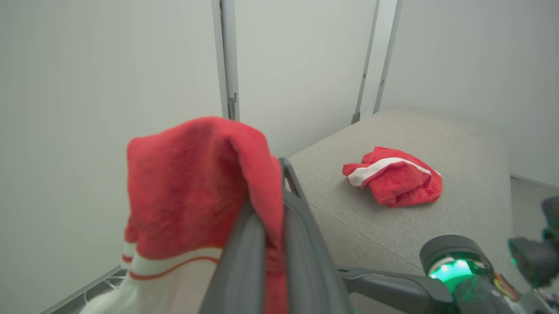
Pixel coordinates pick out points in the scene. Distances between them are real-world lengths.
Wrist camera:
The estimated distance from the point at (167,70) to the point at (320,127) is 91 cm.
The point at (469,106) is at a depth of 110 cm.
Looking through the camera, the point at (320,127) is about 128 cm away.
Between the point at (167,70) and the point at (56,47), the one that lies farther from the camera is the point at (167,70).
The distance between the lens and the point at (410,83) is 126 cm.
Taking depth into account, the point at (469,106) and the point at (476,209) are 95 cm apart.
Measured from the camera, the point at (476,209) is 44 cm away.
